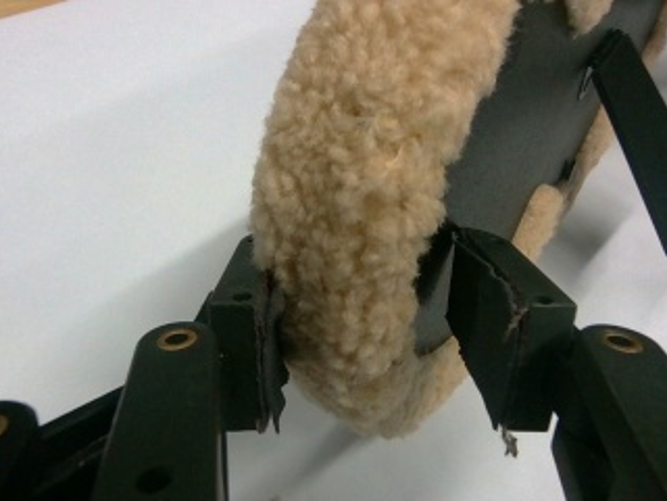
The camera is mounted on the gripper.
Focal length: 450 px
[INFO] more remote of the black strap at pixel (649,136) and the spot at (263,337): the black strap at pixel (649,136)
[INFO] the spot at (459,249) vs the spot at (432,76) closest: the spot at (432,76)
[INFO] the spot at (7,245) vs the spot at (259,335) depth delta: 10 centimetres
[INFO] lens-to-spot at (272,191) distance: 8 centimetres
[INFO] the spot at (374,339) depth: 8 centimetres
